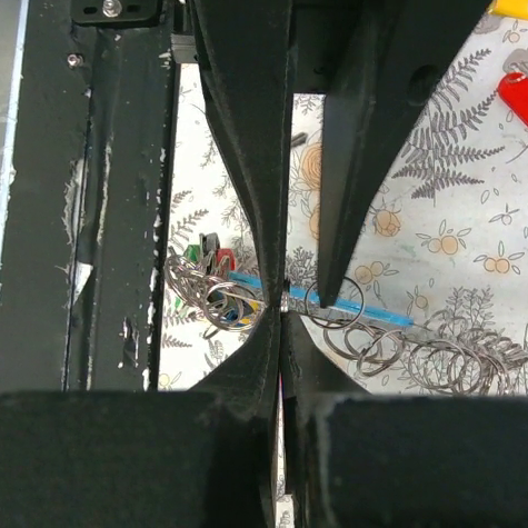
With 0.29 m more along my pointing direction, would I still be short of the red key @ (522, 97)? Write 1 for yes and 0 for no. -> 0
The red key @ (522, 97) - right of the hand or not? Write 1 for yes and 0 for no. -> 1
